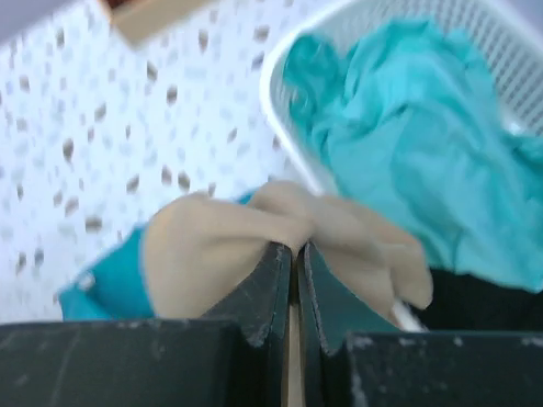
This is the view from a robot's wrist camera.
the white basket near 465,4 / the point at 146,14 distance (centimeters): 35.7
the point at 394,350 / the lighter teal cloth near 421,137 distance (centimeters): 38.8
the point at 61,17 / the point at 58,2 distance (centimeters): 4.8
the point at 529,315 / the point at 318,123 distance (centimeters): 25.8
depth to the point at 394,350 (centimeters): 3.2
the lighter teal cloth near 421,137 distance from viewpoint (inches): 15.4
